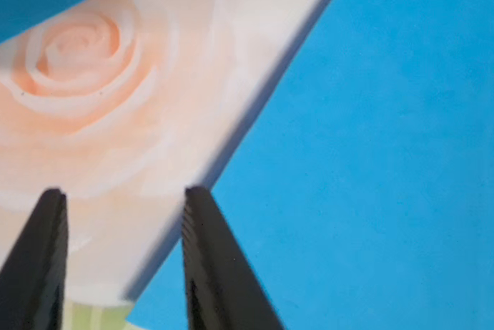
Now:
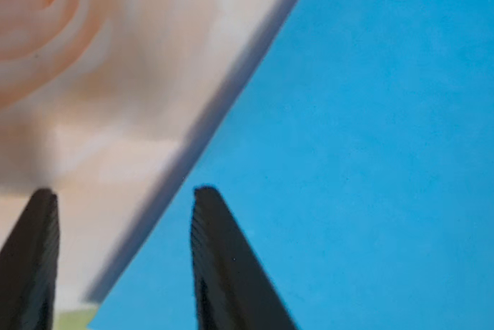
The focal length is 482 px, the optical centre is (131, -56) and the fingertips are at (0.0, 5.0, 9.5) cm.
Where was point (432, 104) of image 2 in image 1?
[403, 143]
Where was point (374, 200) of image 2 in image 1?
[359, 223]
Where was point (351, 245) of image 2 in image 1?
[341, 261]
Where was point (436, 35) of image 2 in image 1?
[405, 84]
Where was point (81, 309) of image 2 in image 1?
[120, 305]
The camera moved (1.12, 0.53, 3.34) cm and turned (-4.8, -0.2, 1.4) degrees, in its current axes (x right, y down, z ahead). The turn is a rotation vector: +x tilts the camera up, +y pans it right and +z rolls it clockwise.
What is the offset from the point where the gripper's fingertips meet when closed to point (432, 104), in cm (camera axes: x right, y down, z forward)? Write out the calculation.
Match in image 1: (403, 143)
Lens distortion: small
Corrected for the turn = (403, 143) rotated by (4.8, 0.2, -1.4) degrees = (401, 91)
Shift in x = 401 - 432 = -31 px
Pixels from centre = 401 - 131 = 270 px
Depth = (focal length · move right - pixels from centre · move ahead) / shift = (482 · 1.12 - 270 · 3.34) / (-31) = (539.84 - 901.8) / (-31) = -361.96 / (-31) = 11.7 cm
Right of the camera ≈ 7.3 cm
Down from the camera ≈ 3.6 cm
Offset = (right, down, depth) - fingertips = (7.3, 3.6, 11.7) - (0.0, 5.0, 9.5) = (7.3, -1.4, 2.2) cm
Between the fingers? no
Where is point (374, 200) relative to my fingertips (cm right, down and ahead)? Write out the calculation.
Match in image 1: (359, 223)
Lens distortion: small, but non-square pixels can throw off triangulation
Depth ≈ 12.8 cm
Right of the camera ≈ 6.5 cm
Down from the camera ≈ 6.4 cm
Offset = (right, down, depth) - fingertips = (6.5, 6.4, 12.8) - (0.0, 5.0, 9.5) = (6.5, 1.4, 3.3) cm
Between the fingers? no
